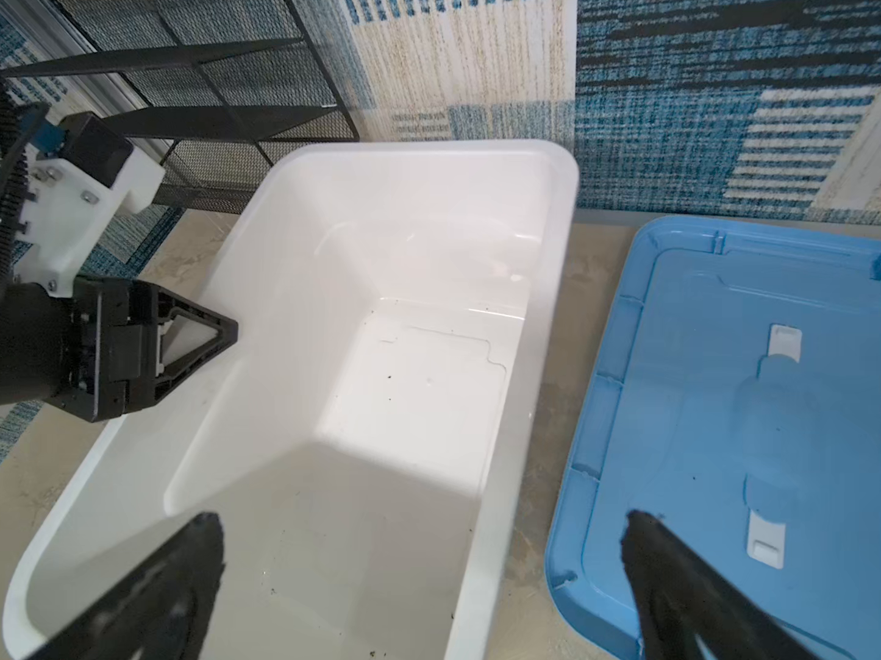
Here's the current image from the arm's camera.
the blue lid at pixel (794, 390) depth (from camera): 29.9cm
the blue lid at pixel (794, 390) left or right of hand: right
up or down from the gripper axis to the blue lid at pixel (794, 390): down
